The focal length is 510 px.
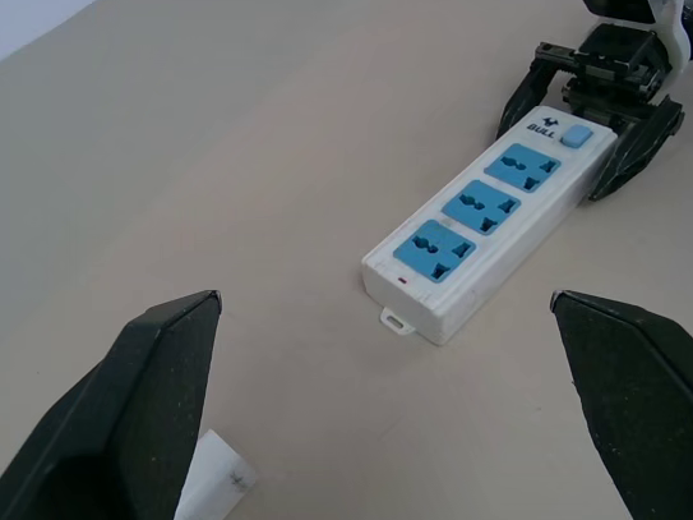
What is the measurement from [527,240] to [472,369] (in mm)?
78

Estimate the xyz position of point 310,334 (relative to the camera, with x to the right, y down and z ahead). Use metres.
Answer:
(-0.020, 0.041, 0.277)

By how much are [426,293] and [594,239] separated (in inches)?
4.43

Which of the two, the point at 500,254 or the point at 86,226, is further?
the point at 86,226

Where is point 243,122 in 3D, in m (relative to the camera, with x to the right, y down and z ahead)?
(-0.083, -0.110, 0.403)

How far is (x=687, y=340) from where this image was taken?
0.243 ft

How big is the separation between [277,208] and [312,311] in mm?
87

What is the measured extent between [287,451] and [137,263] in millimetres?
166

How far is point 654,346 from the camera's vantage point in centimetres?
7.3

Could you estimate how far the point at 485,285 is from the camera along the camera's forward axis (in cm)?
26.3

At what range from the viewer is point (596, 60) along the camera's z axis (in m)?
0.302

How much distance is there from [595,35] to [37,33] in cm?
56.2

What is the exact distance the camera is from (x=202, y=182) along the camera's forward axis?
36.7 centimetres

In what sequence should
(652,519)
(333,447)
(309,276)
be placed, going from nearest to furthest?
(652,519) < (333,447) < (309,276)

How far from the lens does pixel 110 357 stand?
0.068 meters

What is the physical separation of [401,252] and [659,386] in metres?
0.198

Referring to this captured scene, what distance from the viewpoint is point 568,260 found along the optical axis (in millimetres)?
281

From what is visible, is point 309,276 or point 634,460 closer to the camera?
point 634,460

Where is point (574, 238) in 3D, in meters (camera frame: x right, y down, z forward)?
(0.131, -0.012, 0.291)

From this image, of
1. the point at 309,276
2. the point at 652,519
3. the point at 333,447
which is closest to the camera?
the point at 652,519

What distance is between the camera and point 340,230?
32.0cm

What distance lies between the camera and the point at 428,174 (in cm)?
34.2

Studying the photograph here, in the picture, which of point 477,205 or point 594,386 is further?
point 477,205
